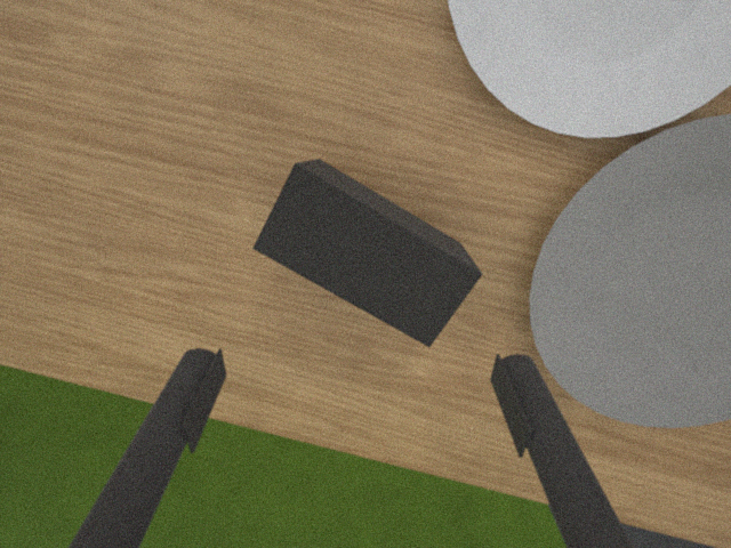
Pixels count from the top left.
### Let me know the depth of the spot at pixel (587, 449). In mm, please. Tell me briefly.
278 millimeters from the camera.

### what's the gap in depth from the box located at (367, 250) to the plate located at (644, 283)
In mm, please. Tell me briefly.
Looks like 55 millimeters.

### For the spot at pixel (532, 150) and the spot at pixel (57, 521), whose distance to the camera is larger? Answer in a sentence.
The spot at pixel (57, 521) is more distant.

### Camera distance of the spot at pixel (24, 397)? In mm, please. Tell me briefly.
Roughly 685 millimeters from the viewpoint.

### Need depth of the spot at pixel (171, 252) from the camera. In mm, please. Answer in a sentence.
I'd say 253 millimeters.

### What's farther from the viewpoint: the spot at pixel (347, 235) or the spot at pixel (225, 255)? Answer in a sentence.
The spot at pixel (225, 255), it's more distant.

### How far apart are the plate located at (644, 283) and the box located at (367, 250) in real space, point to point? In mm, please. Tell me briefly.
~176 millimeters

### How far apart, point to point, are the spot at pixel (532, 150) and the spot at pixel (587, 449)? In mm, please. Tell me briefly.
Just about 212 millimeters.

